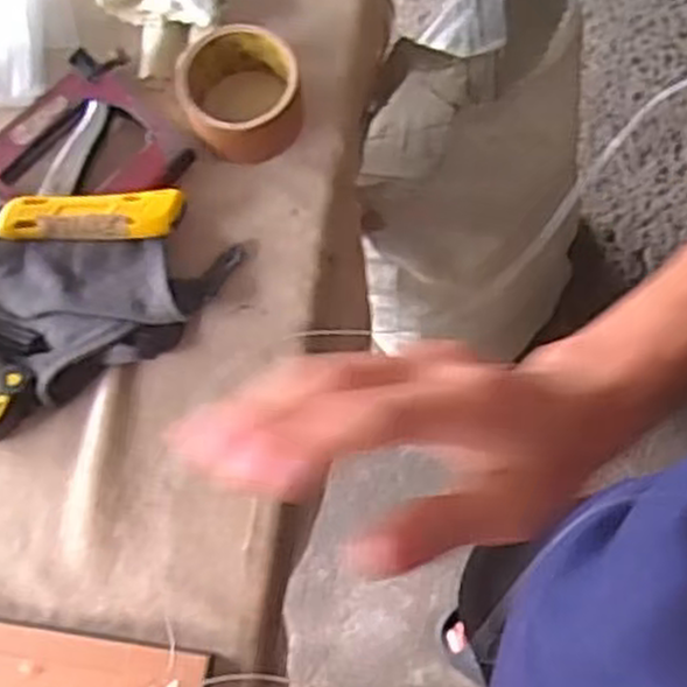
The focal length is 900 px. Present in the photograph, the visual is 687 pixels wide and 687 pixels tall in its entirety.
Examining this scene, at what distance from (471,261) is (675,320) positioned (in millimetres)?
618

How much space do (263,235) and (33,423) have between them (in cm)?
21.3

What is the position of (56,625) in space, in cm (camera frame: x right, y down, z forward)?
(-19.1, 18.9, 59.4)

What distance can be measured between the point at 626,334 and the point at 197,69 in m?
0.47

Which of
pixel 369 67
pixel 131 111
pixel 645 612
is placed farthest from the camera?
pixel 369 67

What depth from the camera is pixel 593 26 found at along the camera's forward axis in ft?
5.29

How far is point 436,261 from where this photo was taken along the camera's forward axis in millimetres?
950

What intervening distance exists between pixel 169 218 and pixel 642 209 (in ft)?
3.54

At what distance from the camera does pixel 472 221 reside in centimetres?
85.2

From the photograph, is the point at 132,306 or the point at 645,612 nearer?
the point at 645,612

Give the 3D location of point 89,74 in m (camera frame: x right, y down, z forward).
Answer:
(-0.193, -0.203, 0.705)

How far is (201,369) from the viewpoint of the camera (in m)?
0.65

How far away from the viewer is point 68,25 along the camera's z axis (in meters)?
0.74

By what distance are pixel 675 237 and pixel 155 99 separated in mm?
1051

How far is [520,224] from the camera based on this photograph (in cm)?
90.3

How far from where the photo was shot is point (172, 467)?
0.62m

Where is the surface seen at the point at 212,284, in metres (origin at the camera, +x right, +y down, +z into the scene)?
(-0.095, -0.042, 0.663)

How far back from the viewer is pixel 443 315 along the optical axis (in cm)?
114.6

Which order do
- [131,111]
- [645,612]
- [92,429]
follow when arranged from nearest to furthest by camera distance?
[645,612] < [92,429] < [131,111]

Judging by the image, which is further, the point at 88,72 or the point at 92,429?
the point at 88,72

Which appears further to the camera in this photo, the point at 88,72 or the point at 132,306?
the point at 88,72

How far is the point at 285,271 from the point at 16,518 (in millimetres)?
256

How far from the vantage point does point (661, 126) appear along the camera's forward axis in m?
1.56
